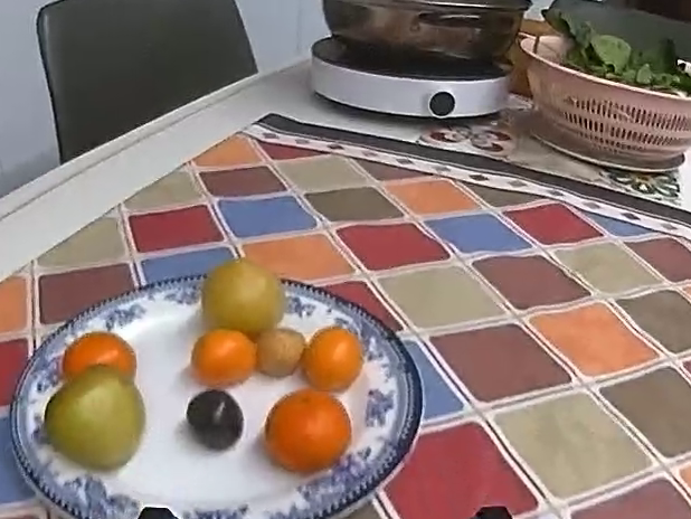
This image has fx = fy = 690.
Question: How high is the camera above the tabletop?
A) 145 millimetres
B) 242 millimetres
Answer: B

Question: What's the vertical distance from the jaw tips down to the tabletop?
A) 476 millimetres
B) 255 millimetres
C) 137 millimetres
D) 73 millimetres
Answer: C

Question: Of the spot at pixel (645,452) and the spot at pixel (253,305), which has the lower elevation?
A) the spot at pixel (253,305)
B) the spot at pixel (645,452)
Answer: B

